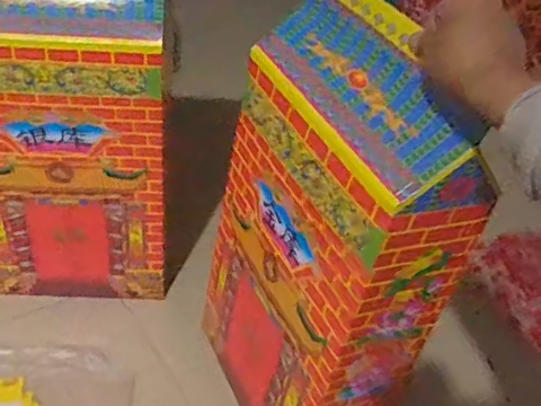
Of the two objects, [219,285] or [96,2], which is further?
[219,285]

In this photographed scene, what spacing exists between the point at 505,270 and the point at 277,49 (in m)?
0.78

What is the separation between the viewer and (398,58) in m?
0.63

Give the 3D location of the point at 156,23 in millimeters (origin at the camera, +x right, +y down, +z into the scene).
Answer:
(-151, -235, 829)

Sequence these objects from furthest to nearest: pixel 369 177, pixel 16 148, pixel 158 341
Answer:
pixel 158 341, pixel 16 148, pixel 369 177

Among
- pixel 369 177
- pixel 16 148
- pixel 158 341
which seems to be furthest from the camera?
pixel 158 341

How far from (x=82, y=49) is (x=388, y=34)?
0.41 meters

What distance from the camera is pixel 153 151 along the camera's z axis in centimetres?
93.4

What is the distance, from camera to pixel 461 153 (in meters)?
0.55

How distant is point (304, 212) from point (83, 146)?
39.8 cm

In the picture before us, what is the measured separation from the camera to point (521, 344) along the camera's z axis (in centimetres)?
115.2

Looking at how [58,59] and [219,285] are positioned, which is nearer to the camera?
[58,59]

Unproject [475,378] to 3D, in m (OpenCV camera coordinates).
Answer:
(0.346, 0.299, 1.111)

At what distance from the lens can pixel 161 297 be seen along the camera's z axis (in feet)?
3.76

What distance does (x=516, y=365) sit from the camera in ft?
3.79

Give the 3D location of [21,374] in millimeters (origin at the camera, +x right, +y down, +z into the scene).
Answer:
(-392, 271, 969)

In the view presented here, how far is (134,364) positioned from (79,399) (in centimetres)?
10.6

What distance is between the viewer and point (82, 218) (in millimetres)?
1027

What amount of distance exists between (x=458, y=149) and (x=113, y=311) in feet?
2.45

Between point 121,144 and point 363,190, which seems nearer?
point 363,190

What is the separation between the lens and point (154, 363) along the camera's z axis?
1.03 m

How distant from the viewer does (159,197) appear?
3.271ft

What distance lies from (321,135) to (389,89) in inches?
3.06
